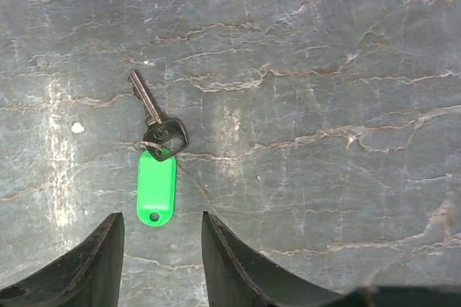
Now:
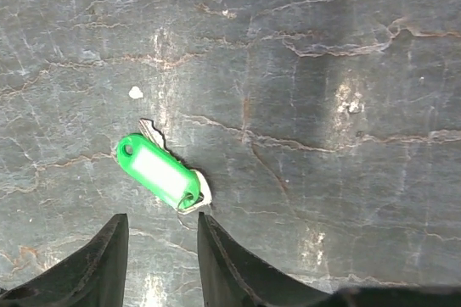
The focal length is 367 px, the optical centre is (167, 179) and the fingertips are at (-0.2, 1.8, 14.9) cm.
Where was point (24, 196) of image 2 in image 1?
out of view
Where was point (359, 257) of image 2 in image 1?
[265, 236]
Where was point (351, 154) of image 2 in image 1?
[249, 159]
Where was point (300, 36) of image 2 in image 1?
[203, 78]
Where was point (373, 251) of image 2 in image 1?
[273, 229]
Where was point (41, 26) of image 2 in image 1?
out of view
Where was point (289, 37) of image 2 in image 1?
[195, 79]
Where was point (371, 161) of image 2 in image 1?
[262, 163]
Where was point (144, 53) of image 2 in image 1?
[83, 95]
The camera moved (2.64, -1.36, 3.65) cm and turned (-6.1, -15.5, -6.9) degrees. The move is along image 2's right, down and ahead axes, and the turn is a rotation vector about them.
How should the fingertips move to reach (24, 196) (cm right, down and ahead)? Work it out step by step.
Same point in image 1: out of view, so can't triangulate
Depth by eye ~ 22.4 cm
Right of the camera = (x - centre x) * depth / focal length = (24 - 167) * 22.4 / 367 = -8.7 cm
Down from the camera = (y - centre y) * depth / focal length = (196 - 179) * 22.4 / 367 = 1.0 cm
Offset = (right, down, depth) - fingertips = (-8.7, 1.0, 22.4) - (-0.2, 1.8, 14.9) = (-8.5, -0.8, 7.5) cm
Would the fingertips close on that exact spot? no
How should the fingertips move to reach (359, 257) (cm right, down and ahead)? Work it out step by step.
Same point in image 1: (265, 236)
Lens distortion: small
Corrected for the turn = (265, 236) rotated by (6.1, 15.5, 6.9) degrees = (374, 220)
Parallax in y = 220 - 257 = -37 px
Pixels from centre = 220 - 179 = 41 px
Depth = (focal length * move down - pixels from centre * move ahead) / parallax = (367 * (-1.36) - 41 * 3.65) / (-37) = (-499.12 - 149.65) / (-37) = -648.77 / (-37) = 17.5 cm
Right of the camera = (x - centre x) * depth / focal length = (359 - 167) * 17.5 / 367 = 9.2 cm
Down from the camera = (y - centre y) * depth / focal length = (257 - 179) * 17.5 / 367 = 3.7 cm
Offset = (right, down, depth) - fingertips = (9.2, 3.7, 17.5) - (-0.2, 1.8, 14.9) = (9.4, 1.9, 2.6) cm
Would the fingertips close on that exact spot? no
